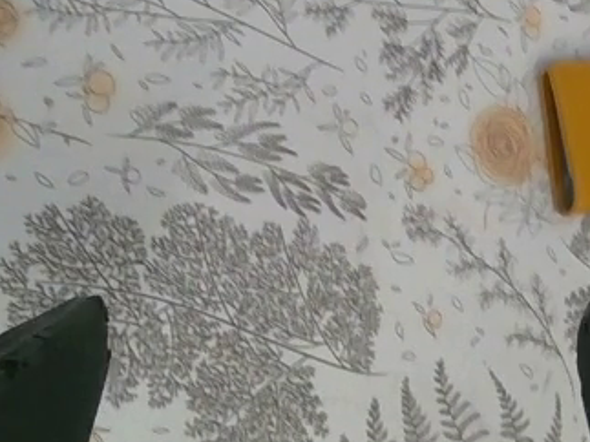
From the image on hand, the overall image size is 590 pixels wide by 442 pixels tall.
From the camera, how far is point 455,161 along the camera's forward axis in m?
0.365

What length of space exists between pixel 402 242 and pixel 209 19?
12.7cm

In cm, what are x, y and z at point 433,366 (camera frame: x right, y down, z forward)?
(6.3, 6.5, 35.1)

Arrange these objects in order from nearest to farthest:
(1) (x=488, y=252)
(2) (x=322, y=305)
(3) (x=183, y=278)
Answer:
(3) (x=183, y=278)
(2) (x=322, y=305)
(1) (x=488, y=252)

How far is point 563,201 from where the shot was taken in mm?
390

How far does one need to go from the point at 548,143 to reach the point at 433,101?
7.1 cm

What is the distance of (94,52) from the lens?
303mm

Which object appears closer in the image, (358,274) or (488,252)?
(358,274)

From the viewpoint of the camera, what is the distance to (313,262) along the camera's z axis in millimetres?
332

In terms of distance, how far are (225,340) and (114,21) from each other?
0.431 ft

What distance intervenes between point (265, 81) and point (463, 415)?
0.571 feet

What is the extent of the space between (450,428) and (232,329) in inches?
4.47

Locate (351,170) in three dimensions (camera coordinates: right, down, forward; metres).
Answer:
(0.025, -0.022, 0.343)

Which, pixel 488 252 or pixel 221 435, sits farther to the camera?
pixel 488 252

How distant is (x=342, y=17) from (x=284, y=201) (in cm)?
8.8

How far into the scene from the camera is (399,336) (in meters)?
0.346

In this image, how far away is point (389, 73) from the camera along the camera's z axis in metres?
0.355

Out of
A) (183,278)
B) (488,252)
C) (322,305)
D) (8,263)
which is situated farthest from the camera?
(488,252)

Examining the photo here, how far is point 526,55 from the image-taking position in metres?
0.389

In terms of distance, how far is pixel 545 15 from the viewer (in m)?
0.396

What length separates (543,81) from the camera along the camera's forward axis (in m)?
0.391

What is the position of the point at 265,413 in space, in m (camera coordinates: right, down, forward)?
(-0.011, 0.077, 0.318)
